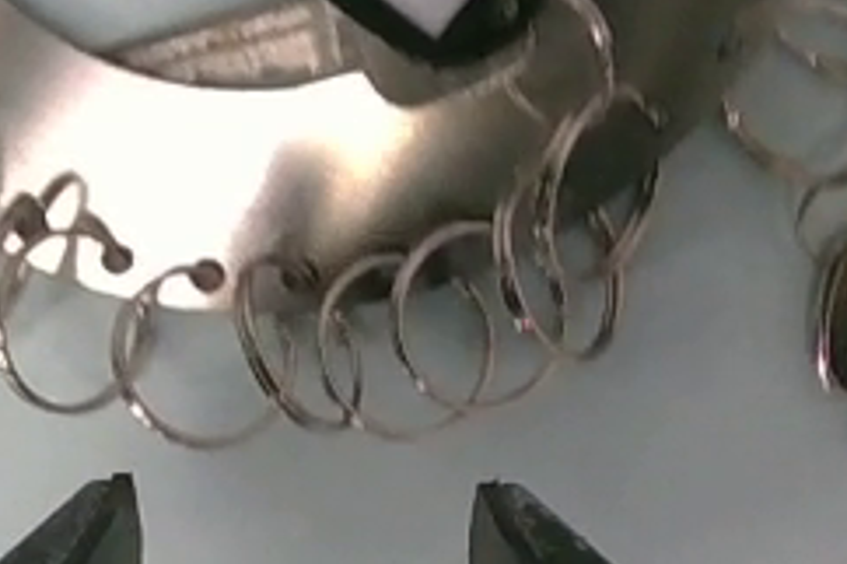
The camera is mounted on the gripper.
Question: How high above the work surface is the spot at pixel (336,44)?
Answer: Its height is 0.0cm.

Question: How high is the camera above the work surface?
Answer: The camera is at 16.7cm.

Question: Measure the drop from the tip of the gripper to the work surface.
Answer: The drop is 2.5cm.

